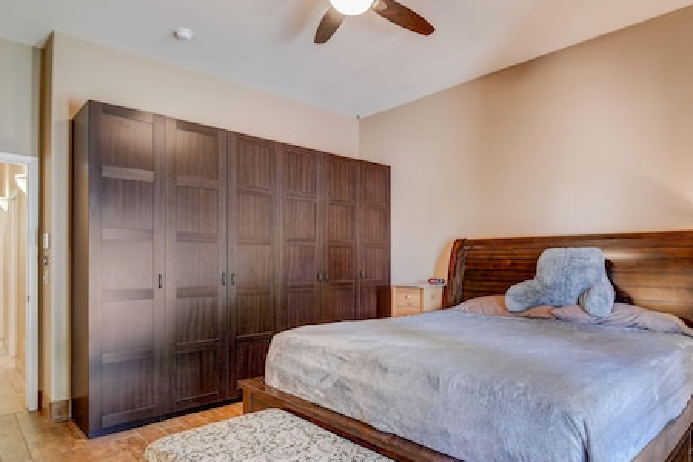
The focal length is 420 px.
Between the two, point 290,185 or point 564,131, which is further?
point 290,185

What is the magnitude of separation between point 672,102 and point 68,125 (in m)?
4.71

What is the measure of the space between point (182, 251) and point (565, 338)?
297 centimetres

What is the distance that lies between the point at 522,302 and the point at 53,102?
403 cm

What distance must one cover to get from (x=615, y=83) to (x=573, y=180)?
2.68 feet

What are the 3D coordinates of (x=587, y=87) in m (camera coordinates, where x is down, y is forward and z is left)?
(-1.22, 3.50, -2.06)

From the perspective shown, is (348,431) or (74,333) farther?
(74,333)

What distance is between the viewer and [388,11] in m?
2.72

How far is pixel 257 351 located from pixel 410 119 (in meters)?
3.13

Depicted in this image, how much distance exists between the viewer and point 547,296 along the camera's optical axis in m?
3.13

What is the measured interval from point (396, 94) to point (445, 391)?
392 centimetres

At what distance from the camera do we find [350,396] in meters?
2.04

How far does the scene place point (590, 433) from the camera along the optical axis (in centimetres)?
125

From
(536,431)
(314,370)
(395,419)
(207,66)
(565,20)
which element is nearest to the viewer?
(536,431)

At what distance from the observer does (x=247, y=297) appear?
3.98 meters

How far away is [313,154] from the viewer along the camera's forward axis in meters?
4.52

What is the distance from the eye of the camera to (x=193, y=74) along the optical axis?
173 inches

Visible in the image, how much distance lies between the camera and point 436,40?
11.8 feet

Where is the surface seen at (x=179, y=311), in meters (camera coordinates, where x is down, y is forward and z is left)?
(0.68, 3.59, 1.35)

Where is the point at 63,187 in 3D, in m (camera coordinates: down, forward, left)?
(-0.33, 3.68, 2.24)

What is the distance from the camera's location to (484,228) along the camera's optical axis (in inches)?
166

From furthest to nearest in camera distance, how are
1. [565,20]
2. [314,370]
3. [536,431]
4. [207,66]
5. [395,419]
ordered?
[207,66] > [565,20] > [314,370] > [395,419] > [536,431]

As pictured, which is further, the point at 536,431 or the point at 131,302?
the point at 131,302
